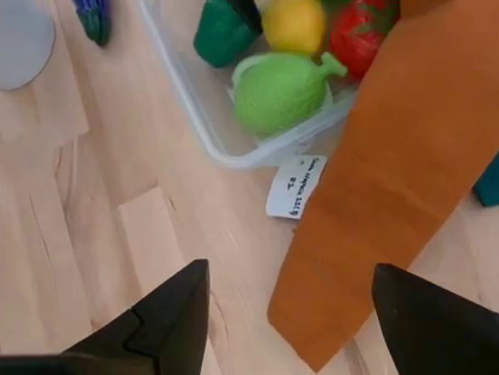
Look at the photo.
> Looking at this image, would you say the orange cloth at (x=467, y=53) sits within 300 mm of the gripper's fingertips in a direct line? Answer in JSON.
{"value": true}
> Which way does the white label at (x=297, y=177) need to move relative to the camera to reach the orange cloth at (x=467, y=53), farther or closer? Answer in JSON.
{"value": "closer"}
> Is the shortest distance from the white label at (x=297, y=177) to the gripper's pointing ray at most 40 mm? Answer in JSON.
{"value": true}
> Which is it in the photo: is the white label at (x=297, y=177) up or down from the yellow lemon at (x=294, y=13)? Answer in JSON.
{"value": "down"}
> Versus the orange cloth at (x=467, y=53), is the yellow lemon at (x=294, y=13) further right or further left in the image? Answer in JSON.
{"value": "left"}
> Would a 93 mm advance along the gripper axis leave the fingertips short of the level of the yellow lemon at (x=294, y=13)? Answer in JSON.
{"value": true}
